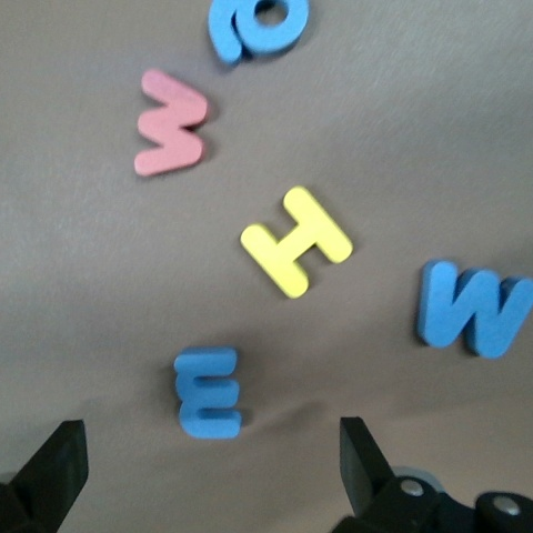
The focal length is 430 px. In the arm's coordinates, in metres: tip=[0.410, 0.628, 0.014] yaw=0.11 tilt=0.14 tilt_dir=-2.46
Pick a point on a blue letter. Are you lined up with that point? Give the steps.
Blue letter: at (473, 304)
Where the gripper would land: (216, 417)
Gap right in the image ~ 0.094 m
Gap up in the image ~ 0.047 m
Image right, in the arm's axes = (cos(yaw), sin(yaw)) = (cos(0.11), sin(0.11)) = (0.994, 0.110)
Image up, in the arm's axes = (-sin(yaw), cos(yaw)) = (-0.110, 0.994)
Move = gap right * image right + gap up * image up = 0.094 * (0.994, 0.110) + 0.047 * (-0.110, 0.994) = (0.088, 0.057) m
Goal = tip + move = (0.410, 0.628) + (0.088, 0.057) = (0.498, 0.685) m
Distance to move = sqrt(0.088**2 + 0.057**2) = 0.105 m
Lined up (within 0.02 m)? 0.105 >= 0.02, so no
